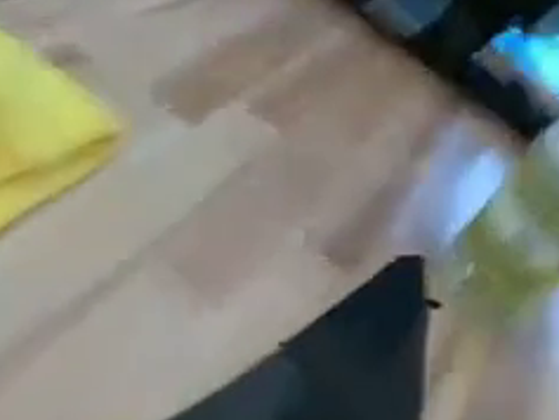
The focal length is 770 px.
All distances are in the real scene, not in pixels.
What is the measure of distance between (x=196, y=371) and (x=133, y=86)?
197 millimetres

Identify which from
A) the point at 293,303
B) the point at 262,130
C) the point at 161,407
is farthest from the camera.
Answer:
the point at 262,130

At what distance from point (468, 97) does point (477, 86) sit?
0.048 ft

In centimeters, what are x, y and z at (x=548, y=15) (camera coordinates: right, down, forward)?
(22.5, -16.4, 60.5)

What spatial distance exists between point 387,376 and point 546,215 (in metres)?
0.337

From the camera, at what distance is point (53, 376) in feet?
1.085

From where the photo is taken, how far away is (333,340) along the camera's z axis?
0.077 metres

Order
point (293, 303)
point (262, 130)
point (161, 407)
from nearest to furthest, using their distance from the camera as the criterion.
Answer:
point (161, 407) < point (293, 303) < point (262, 130)

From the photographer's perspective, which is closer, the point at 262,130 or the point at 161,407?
the point at 161,407

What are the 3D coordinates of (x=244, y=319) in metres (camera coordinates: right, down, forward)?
(-0.015, 0.054, 0.395)

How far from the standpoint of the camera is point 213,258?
0.415 meters

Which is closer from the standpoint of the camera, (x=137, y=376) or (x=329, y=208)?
(x=137, y=376)

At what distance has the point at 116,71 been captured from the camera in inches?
19.06

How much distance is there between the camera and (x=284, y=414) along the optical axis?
0.212ft

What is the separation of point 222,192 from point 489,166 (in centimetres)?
28.0

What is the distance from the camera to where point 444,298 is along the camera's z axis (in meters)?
0.471

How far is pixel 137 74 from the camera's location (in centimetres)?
49.2

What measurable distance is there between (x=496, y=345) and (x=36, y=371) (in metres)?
0.272

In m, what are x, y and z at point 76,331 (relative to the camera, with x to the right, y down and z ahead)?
(-0.083, 0.051, 0.350)

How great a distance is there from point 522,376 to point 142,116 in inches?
10.96

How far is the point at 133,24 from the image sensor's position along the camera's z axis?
52.8 cm

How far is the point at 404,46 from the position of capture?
2.288 feet
